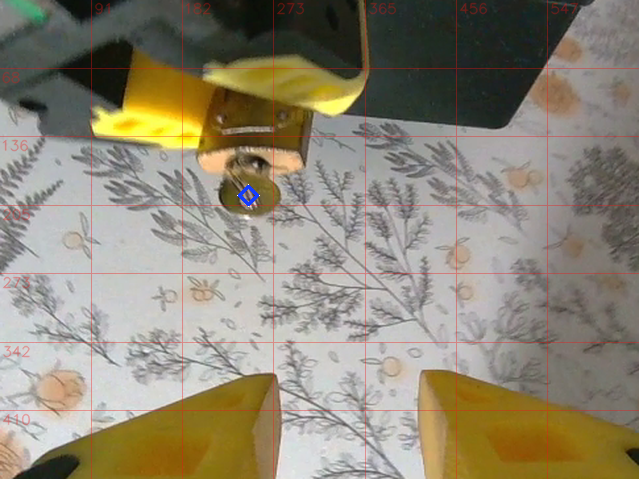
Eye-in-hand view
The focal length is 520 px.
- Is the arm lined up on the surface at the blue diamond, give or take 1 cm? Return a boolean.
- false
